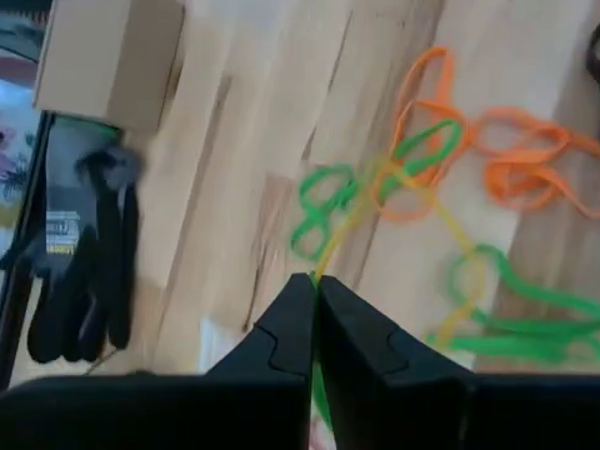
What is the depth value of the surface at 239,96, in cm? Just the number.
29.7
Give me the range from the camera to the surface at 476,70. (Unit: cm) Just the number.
22.2
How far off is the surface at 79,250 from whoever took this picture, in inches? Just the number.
13.4
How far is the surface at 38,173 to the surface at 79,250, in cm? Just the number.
10.5
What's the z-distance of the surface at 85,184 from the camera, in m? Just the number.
0.339
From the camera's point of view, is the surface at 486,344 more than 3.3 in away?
Yes
